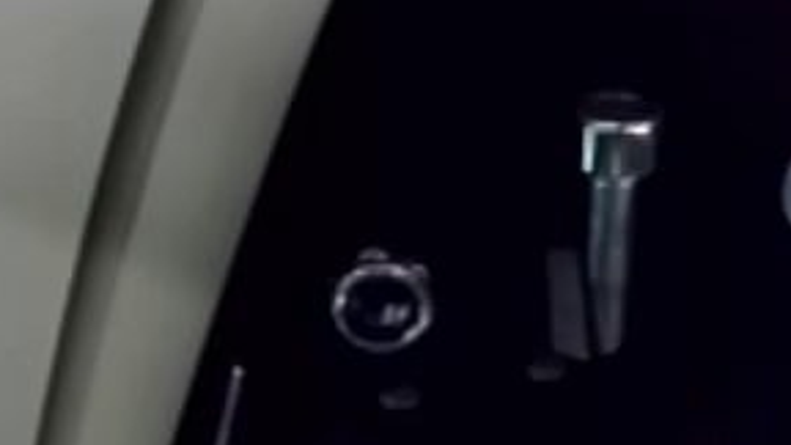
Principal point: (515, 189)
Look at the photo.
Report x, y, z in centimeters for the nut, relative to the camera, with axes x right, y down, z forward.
(-2.5, 2.2, 19.0)
